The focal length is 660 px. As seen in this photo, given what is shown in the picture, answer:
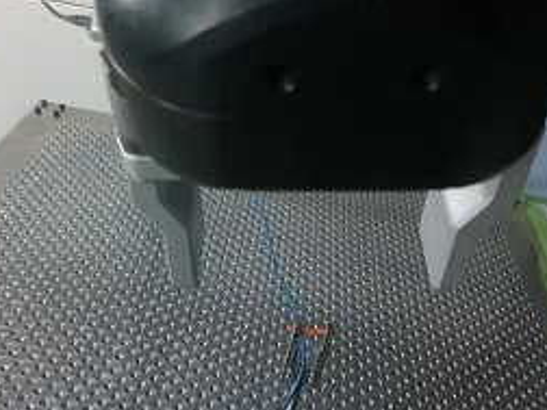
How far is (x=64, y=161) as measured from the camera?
96.8 cm

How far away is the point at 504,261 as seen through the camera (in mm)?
940

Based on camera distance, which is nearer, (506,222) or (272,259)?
(272,259)

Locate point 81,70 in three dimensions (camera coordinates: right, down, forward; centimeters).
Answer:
(-44.9, -31.4, 156.1)

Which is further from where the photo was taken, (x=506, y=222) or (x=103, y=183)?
(x=506, y=222)

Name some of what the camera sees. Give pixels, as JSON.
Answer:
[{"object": "cable", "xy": [276, 276]}]

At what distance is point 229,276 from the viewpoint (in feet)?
2.636

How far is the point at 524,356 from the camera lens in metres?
0.769

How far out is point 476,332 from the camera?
2.596 ft

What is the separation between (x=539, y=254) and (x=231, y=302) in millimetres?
488

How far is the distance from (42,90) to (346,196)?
36.15 inches

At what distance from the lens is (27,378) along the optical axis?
61.9cm

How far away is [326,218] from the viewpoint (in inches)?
37.71

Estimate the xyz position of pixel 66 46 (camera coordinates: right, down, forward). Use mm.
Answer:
(-475, -362, 1532)

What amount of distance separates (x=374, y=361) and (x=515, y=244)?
38.0cm

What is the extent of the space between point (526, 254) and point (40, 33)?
45.49 inches

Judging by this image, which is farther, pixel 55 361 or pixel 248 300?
pixel 248 300

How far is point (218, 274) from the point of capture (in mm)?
803
